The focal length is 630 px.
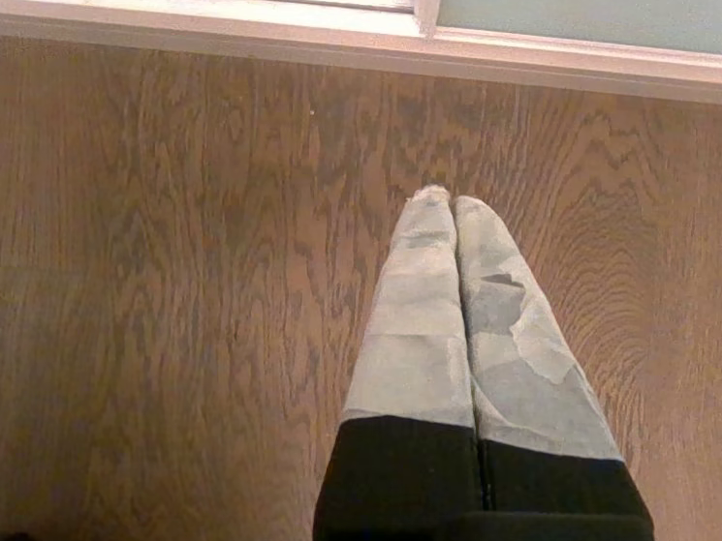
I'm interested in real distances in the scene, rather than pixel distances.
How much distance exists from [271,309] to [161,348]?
114mm

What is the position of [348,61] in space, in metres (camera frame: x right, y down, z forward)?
(-0.012, -0.205, 0.601)

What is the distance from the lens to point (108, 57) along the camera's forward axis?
0.614 metres

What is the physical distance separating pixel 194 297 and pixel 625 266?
0.428m

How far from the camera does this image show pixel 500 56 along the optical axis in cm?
54.7

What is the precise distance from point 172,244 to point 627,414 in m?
0.482

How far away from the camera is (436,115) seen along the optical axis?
0.608m

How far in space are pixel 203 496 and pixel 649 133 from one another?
1.873ft

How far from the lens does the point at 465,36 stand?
52.2 centimetres

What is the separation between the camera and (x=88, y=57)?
2.016 feet

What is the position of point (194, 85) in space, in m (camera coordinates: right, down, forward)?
(-0.164, -0.183, 0.613)

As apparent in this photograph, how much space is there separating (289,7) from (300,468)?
0.433 m

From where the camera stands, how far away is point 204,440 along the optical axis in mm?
618

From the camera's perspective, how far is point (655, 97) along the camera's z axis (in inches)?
23.61

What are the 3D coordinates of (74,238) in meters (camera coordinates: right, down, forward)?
(-0.280, -0.032, 0.618)

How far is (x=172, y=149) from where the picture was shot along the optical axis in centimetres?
61.5

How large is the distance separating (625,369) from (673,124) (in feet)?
0.824

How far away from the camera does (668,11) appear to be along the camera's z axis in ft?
1.436
